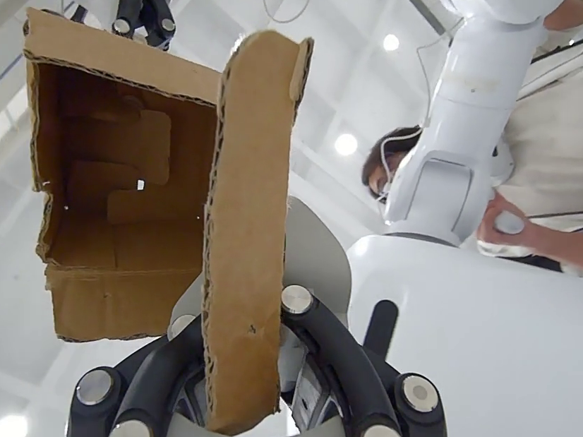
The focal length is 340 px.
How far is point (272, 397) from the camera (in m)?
0.08
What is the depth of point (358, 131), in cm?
462.3
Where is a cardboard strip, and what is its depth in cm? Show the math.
Position in the image: (257, 106)
Endpoints: (205, 228), (284, 236)
Span in pixels = √((284 - 205)² + (236 - 228)²) = 79 px
Physical span ≈ 1.9 cm
Depth = focal length × physical span / span in pixels = 340 × 1.9 / 79 = 8.2 cm
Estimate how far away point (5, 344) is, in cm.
275.7
